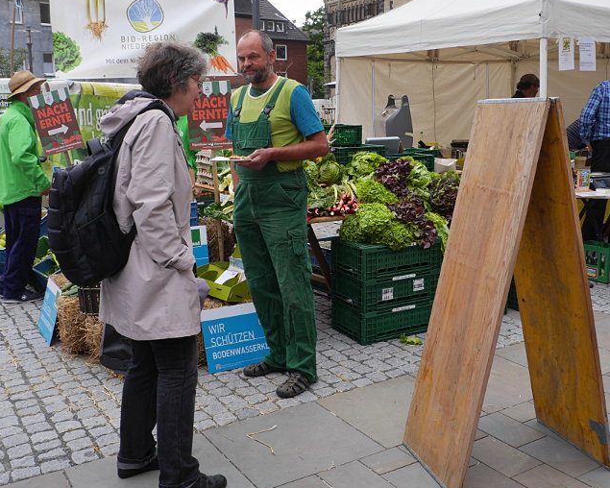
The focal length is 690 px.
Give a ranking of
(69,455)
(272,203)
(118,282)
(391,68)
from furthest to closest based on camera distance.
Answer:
(391,68)
(272,203)
(69,455)
(118,282)

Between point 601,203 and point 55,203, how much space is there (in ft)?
22.0

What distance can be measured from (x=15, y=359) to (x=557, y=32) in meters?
6.31

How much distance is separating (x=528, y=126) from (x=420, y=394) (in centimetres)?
141

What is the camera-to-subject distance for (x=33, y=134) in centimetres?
630

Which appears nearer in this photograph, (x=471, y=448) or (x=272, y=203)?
(x=471, y=448)

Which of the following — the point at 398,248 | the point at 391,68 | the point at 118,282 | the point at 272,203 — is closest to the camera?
the point at 118,282

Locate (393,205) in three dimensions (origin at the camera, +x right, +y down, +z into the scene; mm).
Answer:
(697, -307, 5452)

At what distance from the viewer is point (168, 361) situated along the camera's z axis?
9.64ft

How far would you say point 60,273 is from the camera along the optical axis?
5.88 m

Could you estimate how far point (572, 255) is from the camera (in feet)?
10.4

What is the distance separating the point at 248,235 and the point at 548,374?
196cm

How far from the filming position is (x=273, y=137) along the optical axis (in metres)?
4.20

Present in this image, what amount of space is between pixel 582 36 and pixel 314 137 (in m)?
5.02

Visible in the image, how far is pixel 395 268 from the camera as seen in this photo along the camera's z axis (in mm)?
5308

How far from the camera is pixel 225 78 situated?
22.7 ft

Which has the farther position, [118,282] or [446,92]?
[446,92]

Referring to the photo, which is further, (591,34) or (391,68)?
(391,68)

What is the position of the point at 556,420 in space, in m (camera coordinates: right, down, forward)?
(1.33, 0.93, 3.66)

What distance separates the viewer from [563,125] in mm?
2971

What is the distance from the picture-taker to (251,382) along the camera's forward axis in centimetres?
451

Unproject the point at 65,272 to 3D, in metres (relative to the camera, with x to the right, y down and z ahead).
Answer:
(-0.99, 0.12, 2.84)

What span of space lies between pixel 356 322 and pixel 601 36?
502cm
